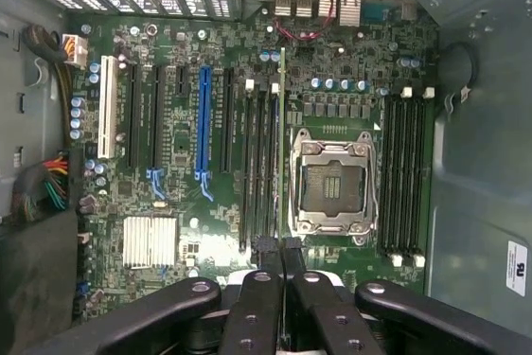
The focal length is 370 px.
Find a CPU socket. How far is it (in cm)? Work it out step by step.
Position in the image: (332, 198)
Edges: (332, 234), (334, 141)
Size in pixels = √((334 − 332)² + (234 − 141)²) = 93 px
Actual size ≈ 8.2 cm
Depth = focal length × actual size / size in pixels = 370 × 8.2 / 93 = 32.6 cm
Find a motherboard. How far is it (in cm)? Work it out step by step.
Position in the image: (227, 134)
Edges: (85, 166), (429, 159)
Size in pixels = √((429 − 85)² + (166 − 159)²) = 344 px
Actual size ≈ 30.4 cm
Depth = focal length × actual size / size in pixels = 370 × 30.4 / 344 = 32.7 cm
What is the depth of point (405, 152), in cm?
33.5
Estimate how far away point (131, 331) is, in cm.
8.0
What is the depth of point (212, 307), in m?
0.095
